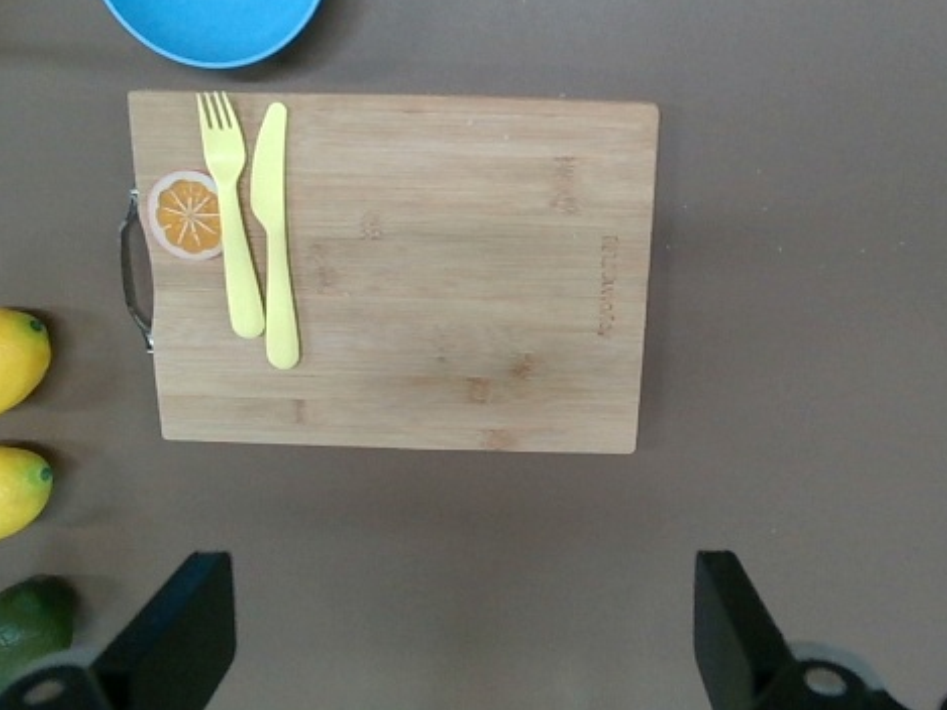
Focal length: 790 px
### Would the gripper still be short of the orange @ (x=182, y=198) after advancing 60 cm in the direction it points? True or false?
false

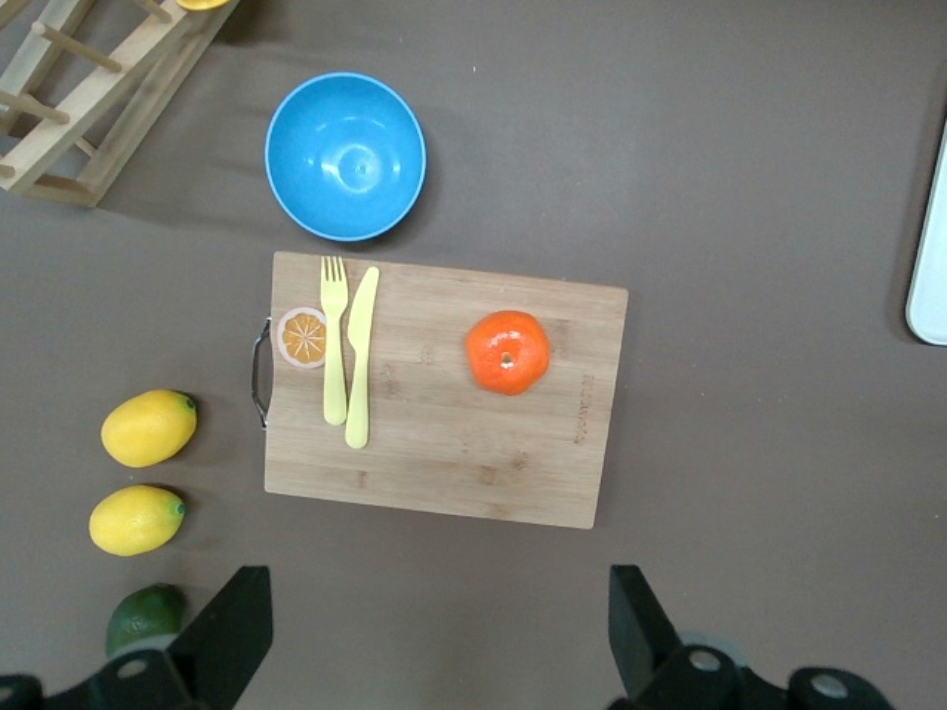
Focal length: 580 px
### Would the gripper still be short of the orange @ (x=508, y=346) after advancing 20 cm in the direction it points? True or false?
true

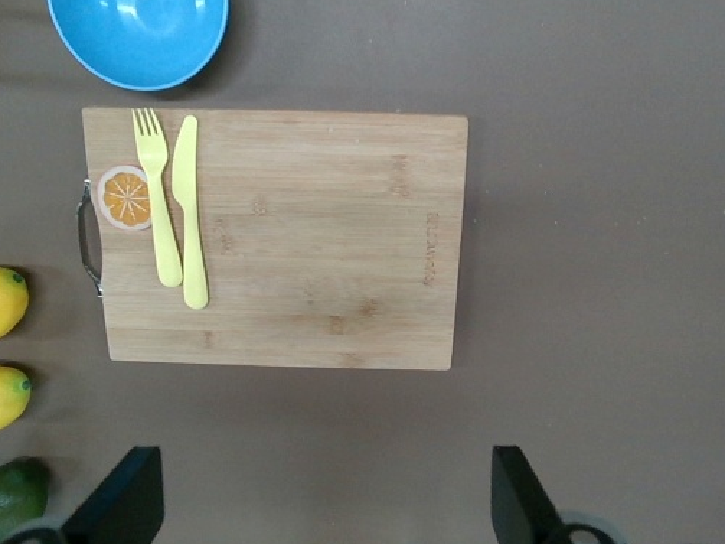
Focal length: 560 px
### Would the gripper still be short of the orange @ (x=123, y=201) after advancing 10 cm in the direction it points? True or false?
true

